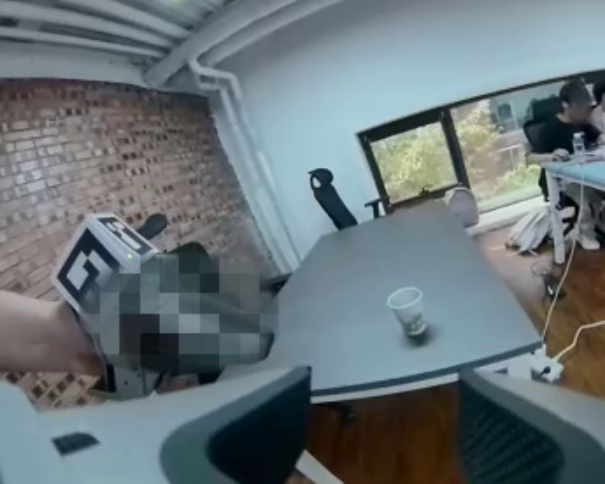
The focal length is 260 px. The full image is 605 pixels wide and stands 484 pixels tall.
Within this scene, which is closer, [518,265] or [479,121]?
[518,265]

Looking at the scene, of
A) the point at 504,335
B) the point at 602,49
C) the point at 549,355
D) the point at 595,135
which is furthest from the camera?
the point at 602,49

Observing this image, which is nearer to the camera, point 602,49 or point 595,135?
point 595,135

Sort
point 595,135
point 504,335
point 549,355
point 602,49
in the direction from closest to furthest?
point 504,335 < point 549,355 < point 595,135 < point 602,49

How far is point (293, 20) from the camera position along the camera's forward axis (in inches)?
69.97

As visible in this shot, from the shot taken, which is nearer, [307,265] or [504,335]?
[504,335]

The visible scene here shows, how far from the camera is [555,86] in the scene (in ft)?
5.484

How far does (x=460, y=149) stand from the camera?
2.242 m

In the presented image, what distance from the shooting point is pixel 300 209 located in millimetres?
2753

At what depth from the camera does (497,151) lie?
2.133 meters

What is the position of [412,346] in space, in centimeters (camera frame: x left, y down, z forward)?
(-21.9, 22.1, 49.3)

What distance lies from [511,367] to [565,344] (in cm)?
97.5

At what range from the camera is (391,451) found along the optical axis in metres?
0.906

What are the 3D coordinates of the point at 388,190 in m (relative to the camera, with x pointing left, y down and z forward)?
(-0.873, -0.546, 2.613)

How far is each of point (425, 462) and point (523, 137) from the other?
2.950m

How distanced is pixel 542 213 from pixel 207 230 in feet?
9.330

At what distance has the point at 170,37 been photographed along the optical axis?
176.5cm

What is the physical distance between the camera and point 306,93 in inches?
93.13

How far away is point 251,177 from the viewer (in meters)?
2.582

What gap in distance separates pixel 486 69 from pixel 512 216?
1491 millimetres

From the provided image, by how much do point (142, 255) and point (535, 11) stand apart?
11.161ft

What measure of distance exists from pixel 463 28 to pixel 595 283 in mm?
2441

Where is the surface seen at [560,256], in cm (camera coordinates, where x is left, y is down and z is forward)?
(-172.0, 11.5, 123.9)
